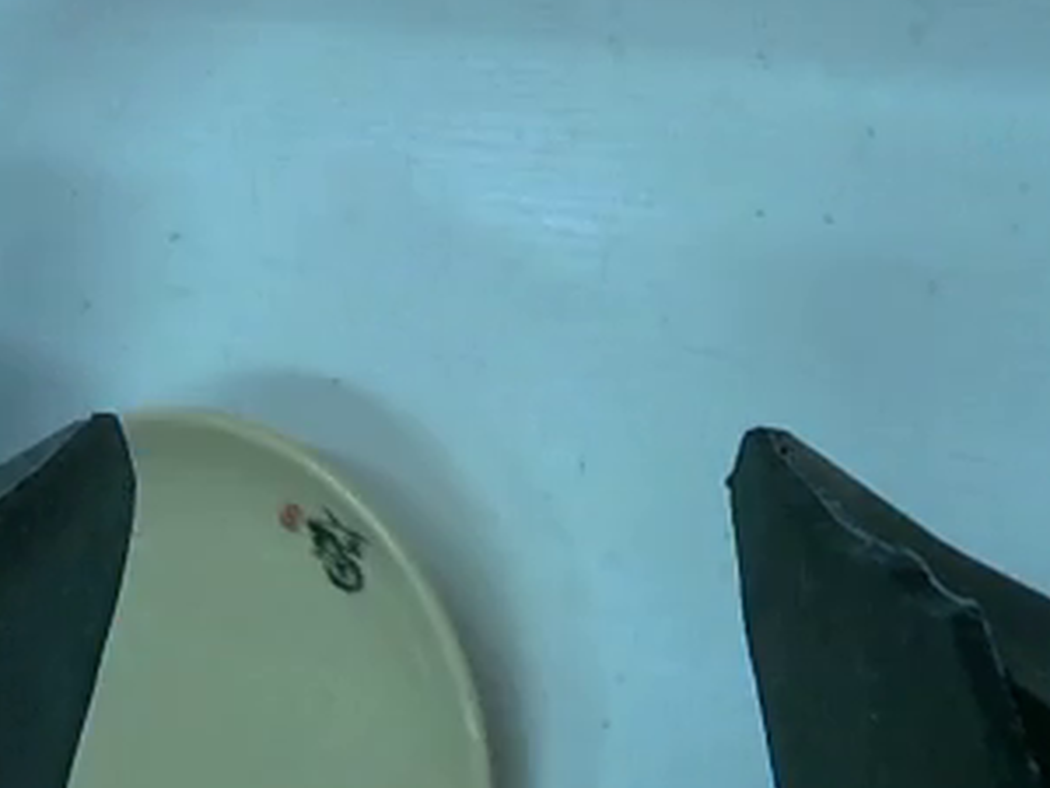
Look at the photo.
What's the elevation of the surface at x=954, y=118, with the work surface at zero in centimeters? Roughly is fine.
0 cm
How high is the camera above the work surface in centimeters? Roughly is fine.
24 cm
